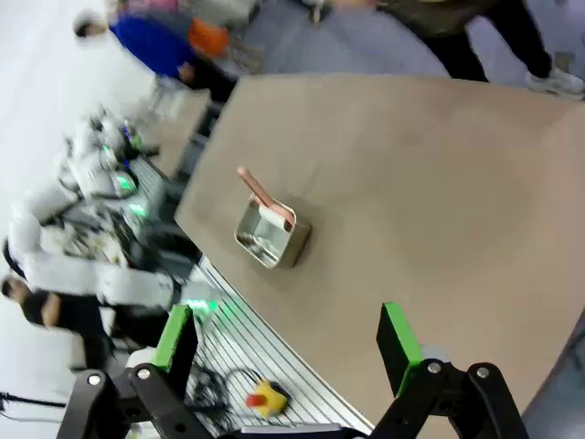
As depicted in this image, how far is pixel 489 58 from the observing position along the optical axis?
4.239 ft

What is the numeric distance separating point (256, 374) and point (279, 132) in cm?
67.6

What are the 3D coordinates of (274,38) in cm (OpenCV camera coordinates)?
(-18.3, -181.4, 288.0)

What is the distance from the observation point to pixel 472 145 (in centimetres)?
47.3

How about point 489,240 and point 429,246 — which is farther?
point 429,246

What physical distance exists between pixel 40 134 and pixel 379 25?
4.077 m

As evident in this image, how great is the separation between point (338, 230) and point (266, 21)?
3440 mm

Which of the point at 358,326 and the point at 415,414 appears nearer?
the point at 415,414

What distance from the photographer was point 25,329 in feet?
7.800

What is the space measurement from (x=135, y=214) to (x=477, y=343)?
2051 mm

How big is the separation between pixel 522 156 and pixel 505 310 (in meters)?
0.227

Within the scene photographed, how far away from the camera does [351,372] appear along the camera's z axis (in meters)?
0.522

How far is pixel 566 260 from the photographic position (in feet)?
1.093

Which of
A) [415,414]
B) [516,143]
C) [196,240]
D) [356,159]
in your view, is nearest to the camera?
[415,414]

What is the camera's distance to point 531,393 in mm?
317

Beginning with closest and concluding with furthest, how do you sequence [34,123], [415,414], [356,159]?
[415,414], [356,159], [34,123]

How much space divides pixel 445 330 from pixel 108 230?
272.4cm

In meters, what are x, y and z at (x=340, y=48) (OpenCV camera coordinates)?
(0.337, -1.268, 2.143)

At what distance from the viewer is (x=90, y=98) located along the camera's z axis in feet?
11.465

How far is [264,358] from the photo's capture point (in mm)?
875

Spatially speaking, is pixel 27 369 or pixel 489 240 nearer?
pixel 489 240

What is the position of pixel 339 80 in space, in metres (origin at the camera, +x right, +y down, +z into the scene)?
(0.111, -0.350, 0.743)

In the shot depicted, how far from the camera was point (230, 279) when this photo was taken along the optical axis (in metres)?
0.833
